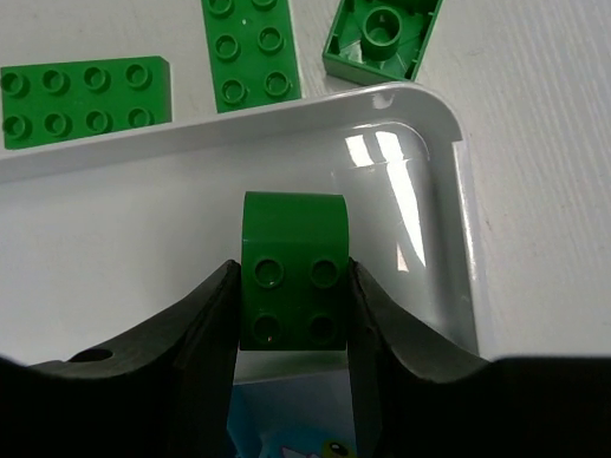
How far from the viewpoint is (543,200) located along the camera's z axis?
6.59 inches

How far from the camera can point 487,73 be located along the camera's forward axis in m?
0.17

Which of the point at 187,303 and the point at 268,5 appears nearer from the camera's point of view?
the point at 187,303

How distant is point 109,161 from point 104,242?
3.3cm

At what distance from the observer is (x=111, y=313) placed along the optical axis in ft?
0.60

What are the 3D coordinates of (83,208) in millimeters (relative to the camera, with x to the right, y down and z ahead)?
(-87, -8, 181)

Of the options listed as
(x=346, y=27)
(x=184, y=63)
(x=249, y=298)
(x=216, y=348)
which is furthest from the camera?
(x=184, y=63)

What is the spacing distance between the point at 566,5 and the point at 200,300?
0.16 meters

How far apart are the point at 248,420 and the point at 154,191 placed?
3.61 inches

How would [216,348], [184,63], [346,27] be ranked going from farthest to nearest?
[184,63]
[346,27]
[216,348]

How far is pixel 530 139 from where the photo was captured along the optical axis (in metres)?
0.17

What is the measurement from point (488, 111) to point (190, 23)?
11.7 cm

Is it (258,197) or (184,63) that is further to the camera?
(184,63)

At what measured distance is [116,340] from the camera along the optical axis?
8.5 cm

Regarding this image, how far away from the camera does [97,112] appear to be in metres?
0.17

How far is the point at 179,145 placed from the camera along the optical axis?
0.537 ft

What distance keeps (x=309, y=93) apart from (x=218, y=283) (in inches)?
3.44

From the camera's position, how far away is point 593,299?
0.17m

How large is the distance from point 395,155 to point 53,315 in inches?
5.79

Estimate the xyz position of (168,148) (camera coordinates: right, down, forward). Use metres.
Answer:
(-0.048, -0.029, 0.163)

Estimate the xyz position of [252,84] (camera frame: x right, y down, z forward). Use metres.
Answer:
(-0.019, -0.052, 0.166)

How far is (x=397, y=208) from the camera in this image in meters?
0.17

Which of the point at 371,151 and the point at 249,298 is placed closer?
the point at 249,298
